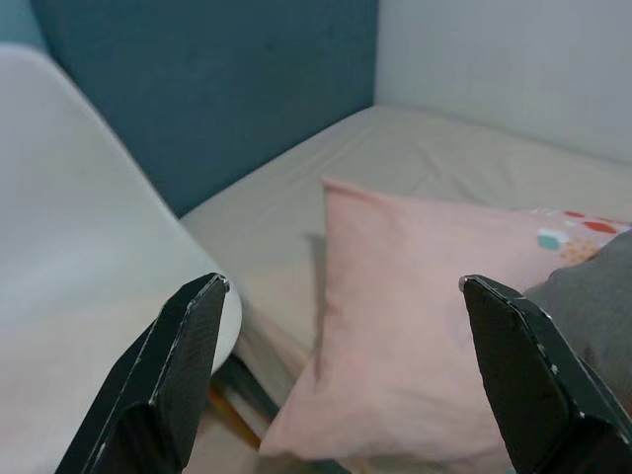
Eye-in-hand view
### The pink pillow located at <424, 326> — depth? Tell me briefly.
Looks like 0.437 m.

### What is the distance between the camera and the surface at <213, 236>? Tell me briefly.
0.794 m from the camera.

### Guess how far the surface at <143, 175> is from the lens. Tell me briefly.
Estimated at 0.744 m.

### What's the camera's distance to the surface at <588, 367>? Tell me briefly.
Looks like 0.072 m.

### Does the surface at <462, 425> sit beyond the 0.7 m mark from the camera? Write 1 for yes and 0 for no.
0

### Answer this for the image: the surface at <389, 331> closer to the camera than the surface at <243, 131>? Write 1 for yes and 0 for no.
1

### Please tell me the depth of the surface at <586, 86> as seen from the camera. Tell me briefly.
Around 0.905 m.

